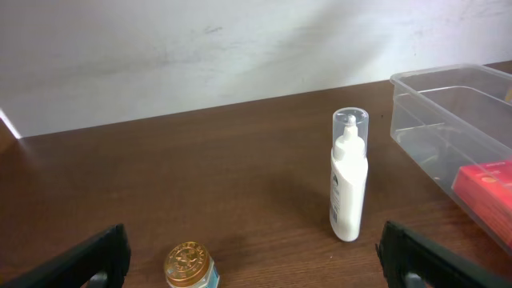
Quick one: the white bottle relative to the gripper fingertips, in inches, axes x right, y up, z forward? (3.2, 0.7, 5.1)
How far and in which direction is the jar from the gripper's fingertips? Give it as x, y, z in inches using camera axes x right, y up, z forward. (-2.2, -2.7, 4.9)
